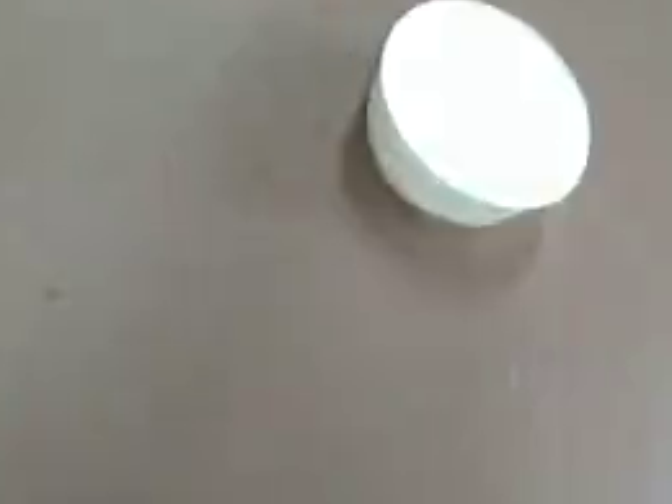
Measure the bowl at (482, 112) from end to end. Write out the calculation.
Actual size: about 11.9 cm
Edge pixels: (478, 1), (478, 226)
Size in the image = 226 - 1 = 225 px
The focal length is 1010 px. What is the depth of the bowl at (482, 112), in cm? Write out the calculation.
Distance from the camera = focal length * actual size / size in the image = 1010 * 11.9 / 225 = 53.4 cm
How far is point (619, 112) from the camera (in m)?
0.610
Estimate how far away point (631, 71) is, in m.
0.629
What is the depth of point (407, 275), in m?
0.501
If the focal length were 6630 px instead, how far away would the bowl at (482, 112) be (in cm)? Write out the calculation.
Distance from the camera = focal length * actual size / size in the image = 6630 * 11.9 / 225 = 350.7 cm
